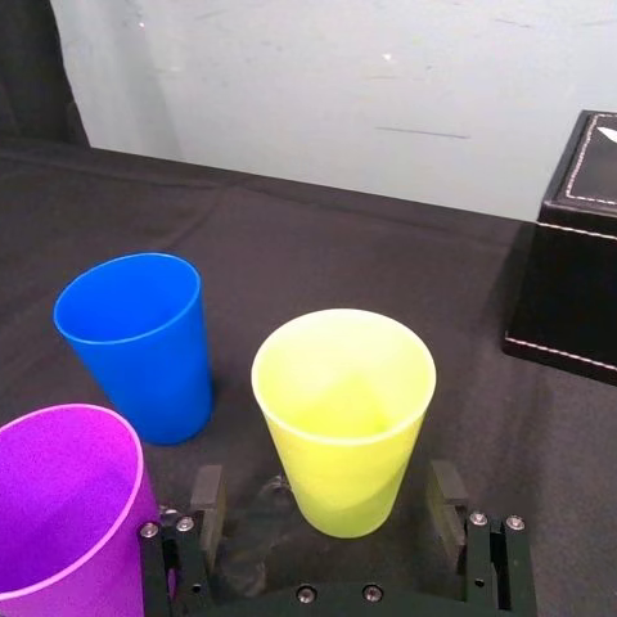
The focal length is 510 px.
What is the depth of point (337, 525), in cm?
20.5
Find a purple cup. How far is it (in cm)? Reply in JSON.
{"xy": [39, 522], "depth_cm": 18.9}
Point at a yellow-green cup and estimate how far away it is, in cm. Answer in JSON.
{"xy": [345, 418], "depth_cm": 22.5}
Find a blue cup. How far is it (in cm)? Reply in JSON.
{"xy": [140, 342], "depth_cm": 20.1}
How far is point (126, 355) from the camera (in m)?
0.20
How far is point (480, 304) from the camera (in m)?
0.32
